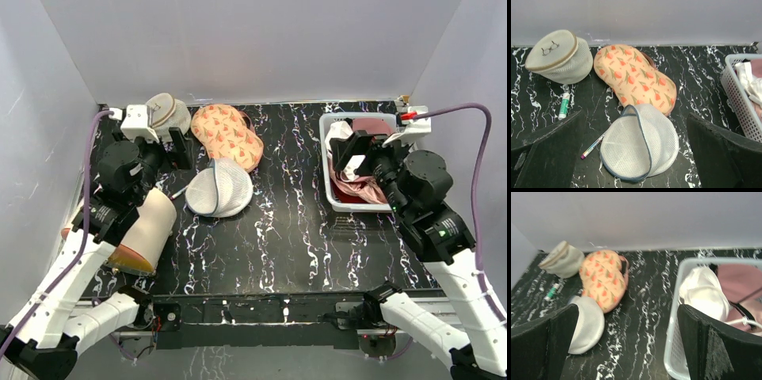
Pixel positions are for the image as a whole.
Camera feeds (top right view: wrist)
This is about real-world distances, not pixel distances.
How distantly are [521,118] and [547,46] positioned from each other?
0.721 feet

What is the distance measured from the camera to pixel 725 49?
2.505 ft

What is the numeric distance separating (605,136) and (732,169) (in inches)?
15.49

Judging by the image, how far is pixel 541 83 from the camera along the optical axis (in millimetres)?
524

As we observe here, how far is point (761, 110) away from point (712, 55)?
1.079ft

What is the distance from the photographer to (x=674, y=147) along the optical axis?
0.44 metres

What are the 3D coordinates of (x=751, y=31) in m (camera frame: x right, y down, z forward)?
(0.531, -0.286, 0.770)

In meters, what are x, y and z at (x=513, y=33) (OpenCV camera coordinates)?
(-0.419, -0.205, 0.576)

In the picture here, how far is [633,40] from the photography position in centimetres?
68.7

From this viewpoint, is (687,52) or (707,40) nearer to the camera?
(687,52)

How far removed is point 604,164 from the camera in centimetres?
41.5

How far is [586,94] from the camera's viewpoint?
0.53 meters

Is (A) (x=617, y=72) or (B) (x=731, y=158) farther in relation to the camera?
(A) (x=617, y=72)

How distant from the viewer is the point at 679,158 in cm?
47.0

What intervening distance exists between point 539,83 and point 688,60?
1.785 feet

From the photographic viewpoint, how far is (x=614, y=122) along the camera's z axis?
45.7 cm

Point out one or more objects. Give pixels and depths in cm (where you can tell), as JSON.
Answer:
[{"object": "green-white tube", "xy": [564, 106], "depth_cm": 47.8}, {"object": "round beige-topped mesh pouch", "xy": [558, 54]}, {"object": "pen", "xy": [591, 146], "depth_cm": 44.3}]

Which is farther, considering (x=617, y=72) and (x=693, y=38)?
(x=693, y=38)
